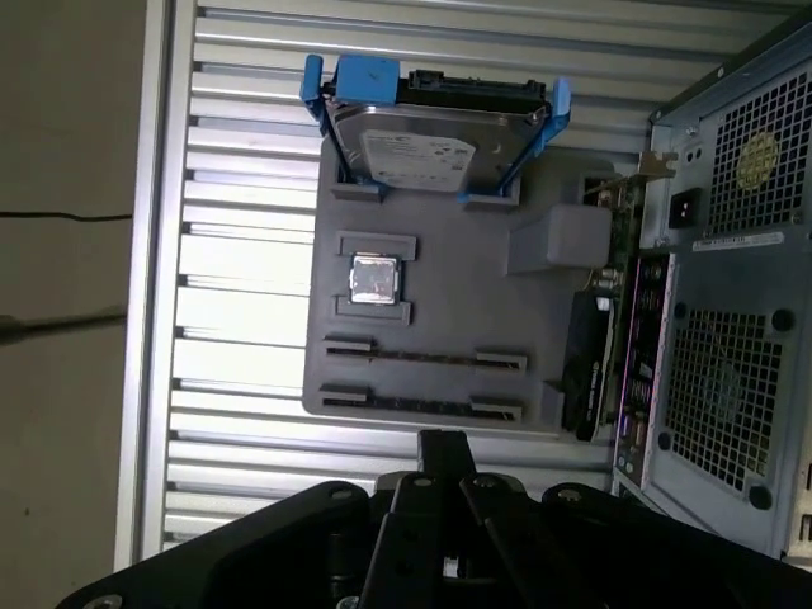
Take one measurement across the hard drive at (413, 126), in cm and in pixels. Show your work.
True size ≈ 11.2 cm
Edge pixels: (313, 114), (546, 143)
Size in the image = √((546 − 313)² + (143 − 114)²) = 235 px
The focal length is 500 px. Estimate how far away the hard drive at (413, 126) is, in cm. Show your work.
Distance from the camera = focal length × true size ÷ size in the image = 500 × 11.2 ÷ 235 = 23.8 cm
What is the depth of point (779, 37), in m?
0.24
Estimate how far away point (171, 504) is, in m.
0.38
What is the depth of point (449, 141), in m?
0.25
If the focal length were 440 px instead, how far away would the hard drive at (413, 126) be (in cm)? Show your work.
Distance from the camera = focal length × true size ÷ size in the image = 440 × 11.2 ÷ 235 = 21.0 cm
